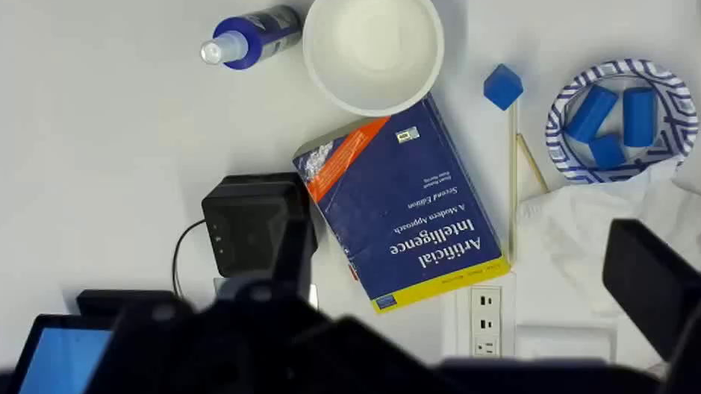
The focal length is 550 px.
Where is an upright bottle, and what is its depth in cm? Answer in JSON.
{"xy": [274, 29], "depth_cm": 58.3}
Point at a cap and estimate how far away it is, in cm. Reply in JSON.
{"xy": [224, 48], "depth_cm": 50.8}
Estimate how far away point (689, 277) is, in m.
0.127
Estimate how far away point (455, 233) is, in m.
0.677
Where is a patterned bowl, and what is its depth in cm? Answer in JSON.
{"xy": [684, 106], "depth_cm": 57.5}
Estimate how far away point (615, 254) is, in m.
0.155
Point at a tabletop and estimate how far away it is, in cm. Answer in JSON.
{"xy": [96, 116], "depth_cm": 77.0}
